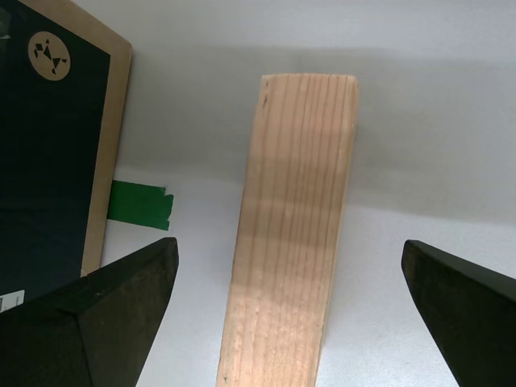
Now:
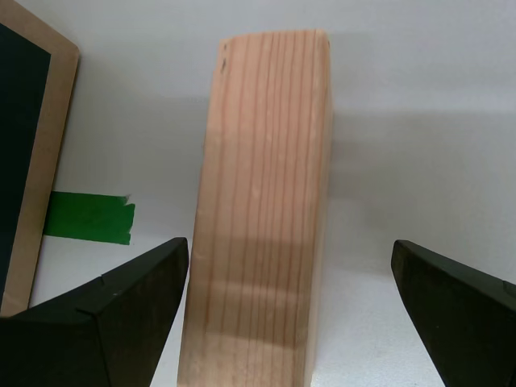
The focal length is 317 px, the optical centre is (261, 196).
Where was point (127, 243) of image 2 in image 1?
[167, 229]
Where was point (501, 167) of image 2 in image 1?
[504, 186]
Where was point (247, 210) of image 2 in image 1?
[280, 228]
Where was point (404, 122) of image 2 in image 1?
[420, 138]
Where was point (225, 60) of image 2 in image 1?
[266, 96]
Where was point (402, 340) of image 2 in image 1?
[400, 327]
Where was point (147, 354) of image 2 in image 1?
on the gripper
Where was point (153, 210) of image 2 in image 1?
[190, 202]
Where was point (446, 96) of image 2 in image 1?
[462, 116]
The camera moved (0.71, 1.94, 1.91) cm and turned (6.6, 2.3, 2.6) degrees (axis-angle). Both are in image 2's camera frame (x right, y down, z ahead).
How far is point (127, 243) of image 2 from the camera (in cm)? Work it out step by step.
In image 1: (167, 229)
Lens distortion: small
Without the rotation = (167, 229) rotated by (-6.6, -2.3, -2.6) degrees = (153, 272)
Shift in y = 272 - 243 = 29 px
Pixels from centre = 272 - 196 = 76 px
Depth = (focal length × move down - pixels from centre × move ahead) / shift = (317 × 1.94 - 76 × 1.91) / 29 = (614.98 - 145.16) / 29 = 469.82 / 29 = 16.2 cm
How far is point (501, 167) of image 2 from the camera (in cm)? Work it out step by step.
In image 1: (504, 186)
Lens distortion: small
Without the rotation = (504, 186) rotated by (-6.6, -2.3, -2.6) degrees = (485, 212)
Shift in y = 212 - 167 = 45 px
Pixels from centre = 212 - 196 = 16 px
Depth = (focal length × move down - pixels from centre × move ahead) / shift = (317 × 1.94 - 16 × 1.91) / 45 = (614.98 - 30.56) / 45 = 584.42 / 45 = 13.0 cm
